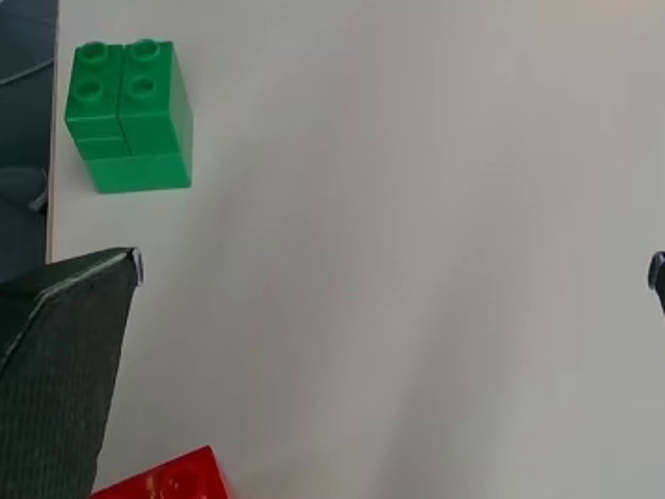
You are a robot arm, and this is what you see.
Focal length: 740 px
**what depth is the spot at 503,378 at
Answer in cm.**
It's roughly 21.7 centimetres from the lens.

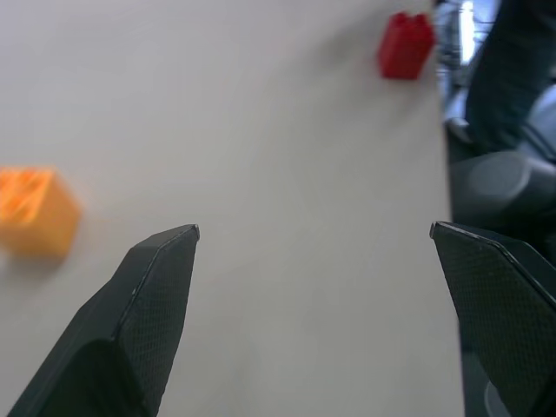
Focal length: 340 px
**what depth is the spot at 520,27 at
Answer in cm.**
It's roughly 88.9 centimetres from the lens.

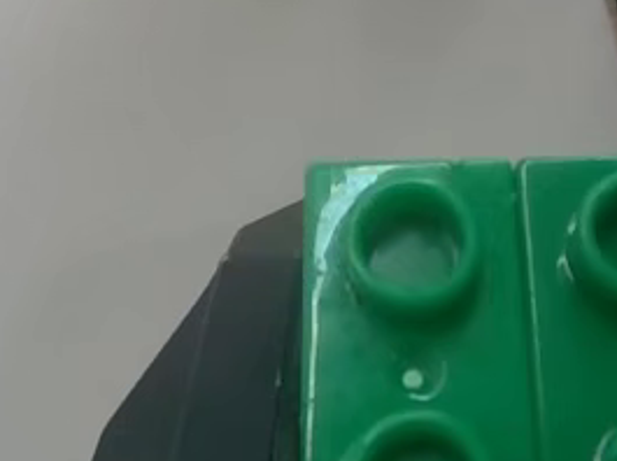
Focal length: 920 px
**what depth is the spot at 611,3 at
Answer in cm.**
It's roughly 15.4 centimetres from the lens.

